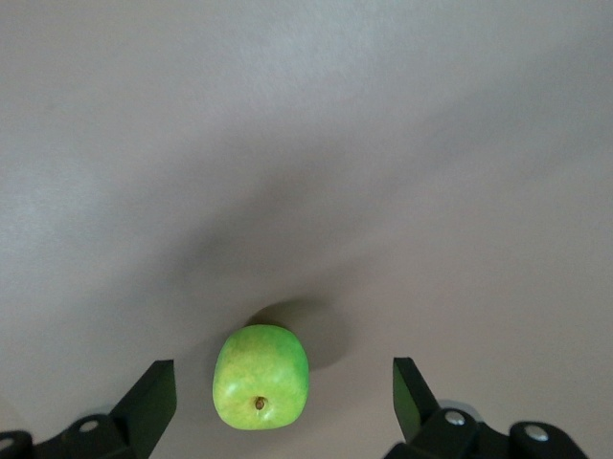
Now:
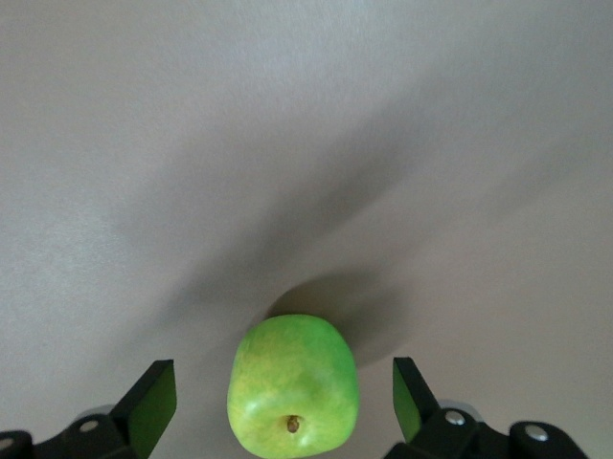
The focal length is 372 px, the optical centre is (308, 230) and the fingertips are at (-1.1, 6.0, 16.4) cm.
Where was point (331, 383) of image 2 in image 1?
[292, 377]
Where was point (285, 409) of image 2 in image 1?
[258, 391]
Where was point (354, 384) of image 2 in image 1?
[307, 381]
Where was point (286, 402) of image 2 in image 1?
[259, 386]
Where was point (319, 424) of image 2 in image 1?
[278, 405]
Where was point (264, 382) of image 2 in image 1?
[246, 370]
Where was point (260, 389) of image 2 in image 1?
[241, 375]
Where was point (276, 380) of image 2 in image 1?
[254, 370]
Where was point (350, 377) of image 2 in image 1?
[304, 375]
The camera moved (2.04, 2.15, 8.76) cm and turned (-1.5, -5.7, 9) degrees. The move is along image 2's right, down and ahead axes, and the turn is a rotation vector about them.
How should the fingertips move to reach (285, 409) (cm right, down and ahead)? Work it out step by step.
Same point in image 1: (258, 391)
Lens distortion: small
Without the rotation = (258, 391) rotated by (1.5, 5.7, -9) degrees = (320, 382)
Shift in x = 320 - 285 = 35 px
Pixels from centre = 320 - 308 = 12 px
Depth = (focal length * move right - pixels from centre * move ahead) / shift = (372 * 2.04 - 12 * 8.76) / 35 = (758.88 - 105.12) / 35 = 653.76 / 35 = 18.7 cm
Right of the camera = (x - centre x) * depth / focal length = (285 - 308) * 18.7 / 372 = -1.2 cm
Down from the camera = (y - centre y) * depth / focal length = (409 - 230) * 18.7 / 372 = 9.0 cm
From the fingertips = (right, down, depth) - fingertips = (-1.2, 9.0, 18.7) - (-1.1, 6.0, 16.4) = (-0.1, 3.0, 2.3) cm
Between the fingers? no
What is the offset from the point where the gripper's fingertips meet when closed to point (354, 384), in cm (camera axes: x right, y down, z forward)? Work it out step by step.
Same point in image 1: (307, 381)
Lens distortion: small
Without the rotation = (307, 381) rotated by (1.5, 5.7, -9) degrees = (367, 366)
Shift in y = 366 - 384 = -18 px
Pixels from centre = 366 - 230 = 136 px
Depth = (focal length * move down - pixels from centre * move ahead) / shift = (372 * 2.15 - 136 * 8.76) / (-18) = (799.8 - 1191.36) / (-18) = -391.56 / (-18) = 21.8 cm
Right of the camera = (x - centre x) * depth / focal length = (354 - 308) * 21.8 / 372 = 2.7 cm
Down from the camera = (y - centre y) * depth / focal length = (384 - 230) * 21.8 / 372 = 9.0 cm
From the fingertips = (right, down, depth) - fingertips = (2.7, 9.0, 21.8) - (-1.1, 6.0, 16.4) = (3.8, 3.0, 5.4) cm
Between the fingers? no
